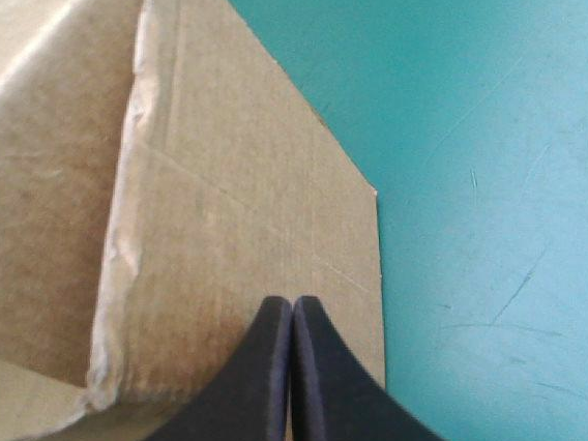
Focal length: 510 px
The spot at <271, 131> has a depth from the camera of 15.3 cm.
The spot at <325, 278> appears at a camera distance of 18.3 cm.
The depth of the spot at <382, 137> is 28.0 cm.
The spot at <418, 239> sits 25.3 cm from the camera.
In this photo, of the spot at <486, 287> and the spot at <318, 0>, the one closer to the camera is the spot at <486, 287>.
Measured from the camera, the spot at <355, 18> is 31.5 cm away.
